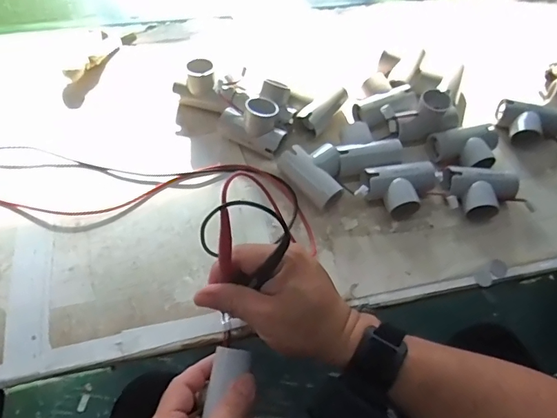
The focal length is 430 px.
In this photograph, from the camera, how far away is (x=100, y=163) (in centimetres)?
49.4

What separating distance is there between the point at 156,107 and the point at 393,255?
0.334m

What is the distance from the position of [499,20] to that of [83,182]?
2.093ft

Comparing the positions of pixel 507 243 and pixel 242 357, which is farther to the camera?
pixel 507 243

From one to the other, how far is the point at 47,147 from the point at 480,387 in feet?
1.609

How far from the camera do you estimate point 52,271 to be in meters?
0.428

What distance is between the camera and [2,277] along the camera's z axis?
16.66 inches

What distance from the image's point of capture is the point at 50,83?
553 mm

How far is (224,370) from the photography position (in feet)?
1.178

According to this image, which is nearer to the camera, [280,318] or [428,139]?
[280,318]

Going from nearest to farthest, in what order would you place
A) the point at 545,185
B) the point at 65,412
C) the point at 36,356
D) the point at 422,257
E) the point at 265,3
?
the point at 36,356 < the point at 422,257 < the point at 545,185 < the point at 265,3 < the point at 65,412

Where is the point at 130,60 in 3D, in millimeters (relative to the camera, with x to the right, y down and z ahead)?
(-194, -195, 579)

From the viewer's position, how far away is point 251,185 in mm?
484

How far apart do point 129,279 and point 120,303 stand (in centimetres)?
2.5

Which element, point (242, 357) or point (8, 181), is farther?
point (8, 181)

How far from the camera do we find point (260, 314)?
343 millimetres

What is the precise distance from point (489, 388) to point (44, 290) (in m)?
0.393

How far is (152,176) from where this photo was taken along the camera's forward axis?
49.0 centimetres

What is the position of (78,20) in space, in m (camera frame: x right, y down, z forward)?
(-0.282, -0.267, 0.626)

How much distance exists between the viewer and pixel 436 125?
0.495 m

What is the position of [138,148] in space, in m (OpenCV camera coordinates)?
(-0.161, -0.070, 0.508)

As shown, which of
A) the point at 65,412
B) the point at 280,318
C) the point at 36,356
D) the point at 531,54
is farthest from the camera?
the point at 65,412

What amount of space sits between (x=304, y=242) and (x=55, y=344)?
248 millimetres
